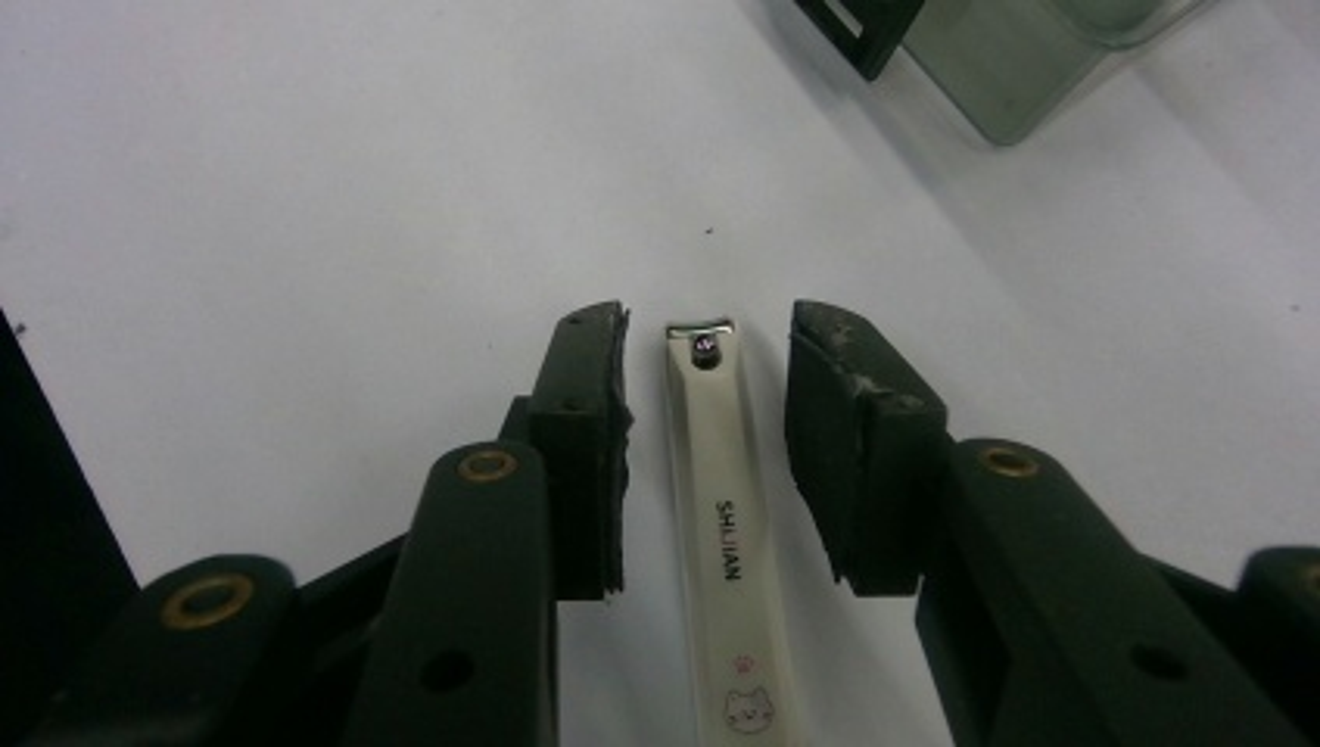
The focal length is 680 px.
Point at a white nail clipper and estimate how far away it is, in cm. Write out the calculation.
Location: (717, 530)
Endpoints: (687, 539), (768, 531)
Span in the image = √((768 − 687)² + (539 − 531)²) = 81 px
True span ≈ 1.2 cm
Distance = focal length × true span / span in the image = 680 × 1.2 / 81 = 10.1 cm
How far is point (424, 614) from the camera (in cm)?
5.2
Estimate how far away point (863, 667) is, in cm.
10.6
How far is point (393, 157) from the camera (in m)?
0.127
